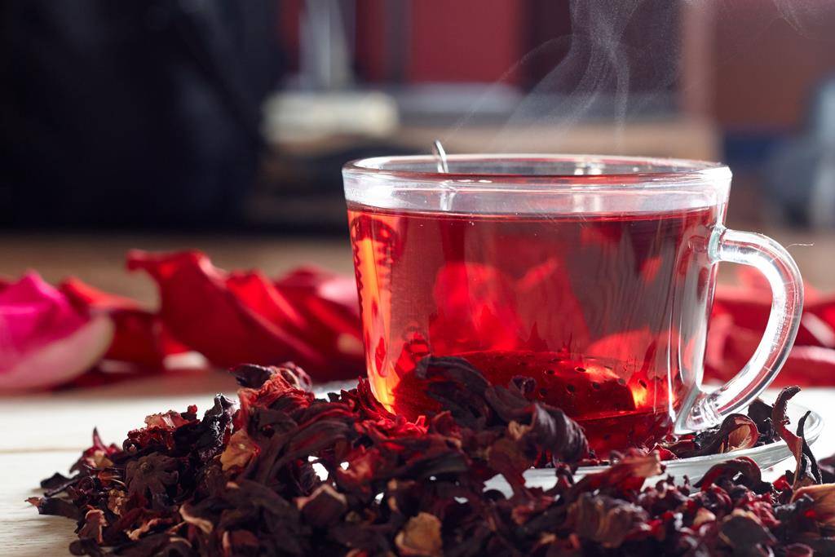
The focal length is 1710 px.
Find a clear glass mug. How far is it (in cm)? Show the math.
Position in the image: (560, 285)
Opposite edges: (353, 245), (797, 324)
Size in the image = sqrt((797 - 353)^2 + (324 - 245)^2) = 451 px
Real size: about 10.3 cm
Distance = focal length * real size / size in the image = 1710 * 10.3 / 451 = 39.1 cm
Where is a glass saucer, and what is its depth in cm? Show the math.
Position in the image: (708, 461)
Opposite edges: (490, 486), (821, 431)
Size in the image = sqrt((821 - 490)^2 + (486 - 431)^2) = 336 px
Real size: about 7.3 cm
Distance = focal length * real size / size in the image = 1710 * 7.3 / 336 = 37.2 cm
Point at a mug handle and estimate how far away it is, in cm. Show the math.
Position in the image: (774, 327)
Opposite edges: (719, 422), (770, 239)
Size in the image = sqrt((770 - 719)^2 + (422 - 239)^2) = 190 px
Real size: about 4.4 cm
Distance = focal length * real size / size in the image = 1710 * 4.4 / 190 = 39.6 cm
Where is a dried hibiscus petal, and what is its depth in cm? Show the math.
Position in the image: (725, 437)
Opposite edges: (677, 454), (756, 426)
Size in the image = sqrt((756 - 677)^2 + (454 - 426)^2) = 84 px
Real size: about 1.9 cm
Distance = focal length * real size / size in the image = 1710 * 1.9 / 84 = 38.7 cm
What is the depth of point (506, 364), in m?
0.386
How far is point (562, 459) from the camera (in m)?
0.352
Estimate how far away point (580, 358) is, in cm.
38.6
